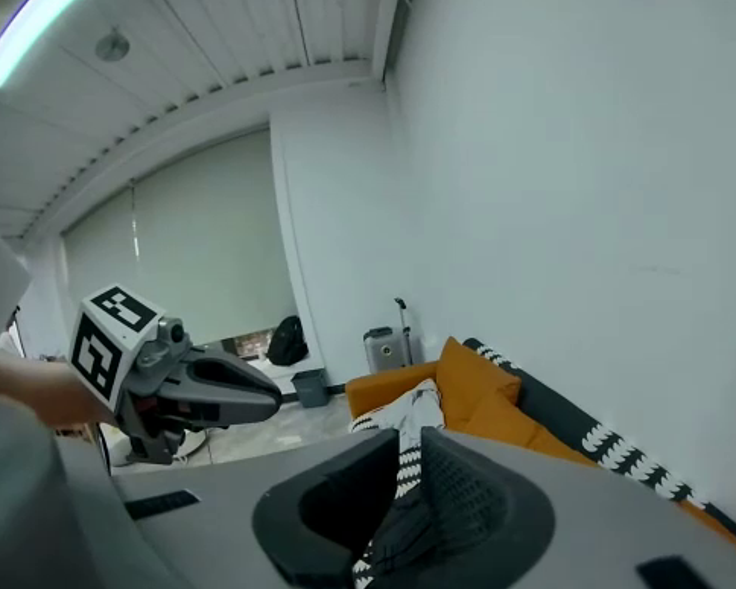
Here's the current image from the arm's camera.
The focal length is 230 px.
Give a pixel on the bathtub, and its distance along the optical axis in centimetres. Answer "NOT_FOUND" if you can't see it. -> NOT_FOUND
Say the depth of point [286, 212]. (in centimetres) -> 197 cm.
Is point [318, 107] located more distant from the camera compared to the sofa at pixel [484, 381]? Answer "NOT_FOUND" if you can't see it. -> Yep.
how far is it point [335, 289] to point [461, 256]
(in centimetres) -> 122 cm.
